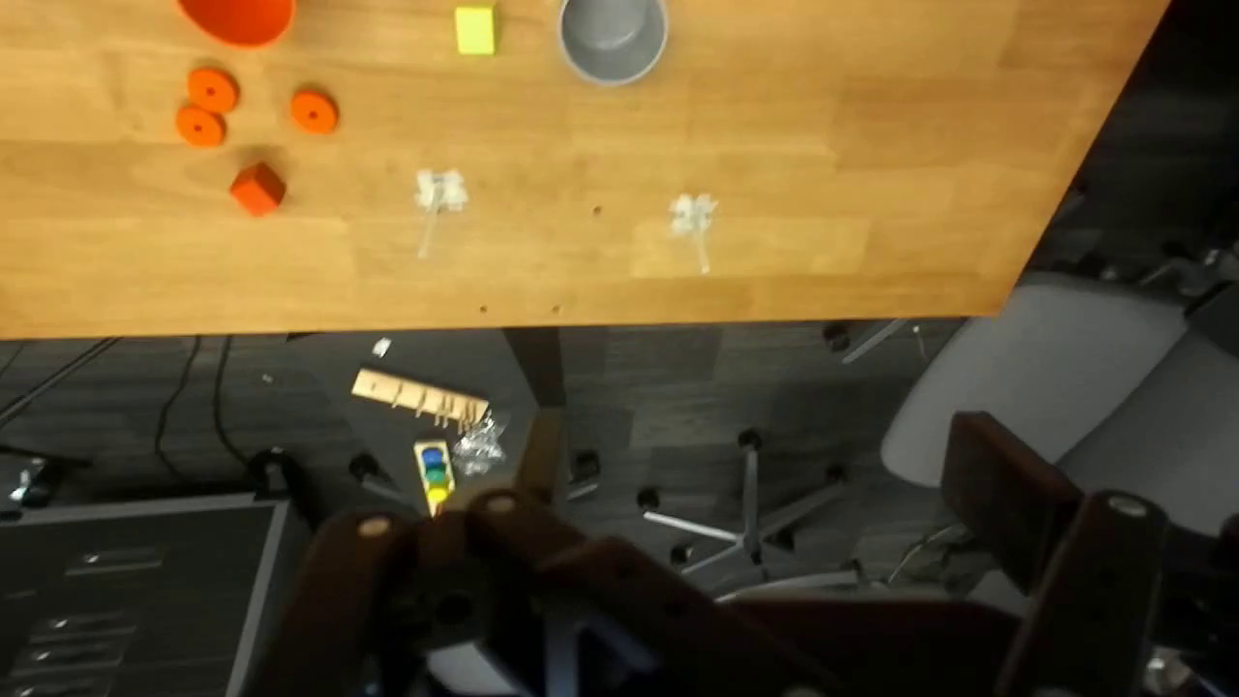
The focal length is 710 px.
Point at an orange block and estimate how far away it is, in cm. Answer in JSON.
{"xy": [256, 185], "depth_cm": 61.6}
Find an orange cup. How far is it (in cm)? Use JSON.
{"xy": [256, 30], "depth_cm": 51.1}
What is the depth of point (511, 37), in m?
0.597
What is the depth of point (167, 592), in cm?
174.0
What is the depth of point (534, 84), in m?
0.625
